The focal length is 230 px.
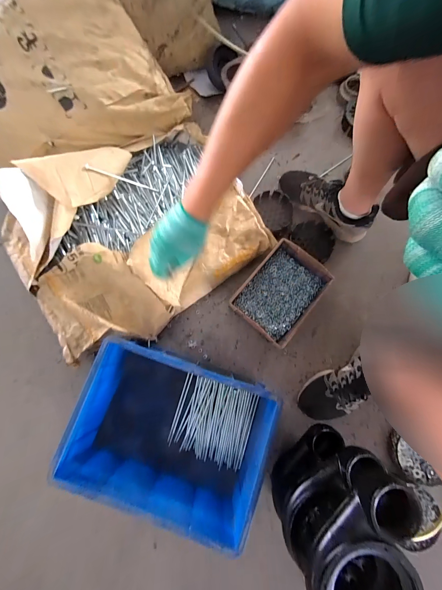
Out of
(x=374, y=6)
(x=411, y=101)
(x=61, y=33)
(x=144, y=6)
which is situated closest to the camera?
(x=374, y=6)

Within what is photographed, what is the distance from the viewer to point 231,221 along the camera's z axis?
637mm

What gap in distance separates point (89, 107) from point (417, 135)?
0.678 m

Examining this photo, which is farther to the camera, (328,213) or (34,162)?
(328,213)

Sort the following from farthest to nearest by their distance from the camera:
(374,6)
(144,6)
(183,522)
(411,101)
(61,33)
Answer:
(144,6)
(61,33)
(183,522)
(411,101)
(374,6)

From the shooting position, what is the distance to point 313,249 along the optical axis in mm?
689

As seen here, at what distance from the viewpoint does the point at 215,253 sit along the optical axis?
0.627m

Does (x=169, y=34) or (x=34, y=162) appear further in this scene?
(x=169, y=34)

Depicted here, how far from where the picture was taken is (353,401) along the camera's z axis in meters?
0.557

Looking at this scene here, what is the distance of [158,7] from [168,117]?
0.269 m

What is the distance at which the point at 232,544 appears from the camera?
1.415ft

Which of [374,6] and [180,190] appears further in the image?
[180,190]

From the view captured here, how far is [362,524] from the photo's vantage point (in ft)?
1.093

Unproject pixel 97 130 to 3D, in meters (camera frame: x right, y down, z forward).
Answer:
(-0.315, -0.418, 0.594)

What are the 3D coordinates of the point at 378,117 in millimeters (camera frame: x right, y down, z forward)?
(231, -260, 341)

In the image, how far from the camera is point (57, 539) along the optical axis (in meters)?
0.617

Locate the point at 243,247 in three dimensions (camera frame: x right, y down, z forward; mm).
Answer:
(61, -129, 631)

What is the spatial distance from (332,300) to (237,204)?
39.3 cm

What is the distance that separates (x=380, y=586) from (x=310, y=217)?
2.534 feet

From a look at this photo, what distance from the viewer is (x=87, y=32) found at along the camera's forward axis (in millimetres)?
539

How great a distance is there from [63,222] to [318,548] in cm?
76.1

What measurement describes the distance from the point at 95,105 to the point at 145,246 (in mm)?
359

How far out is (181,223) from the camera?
1.217ft
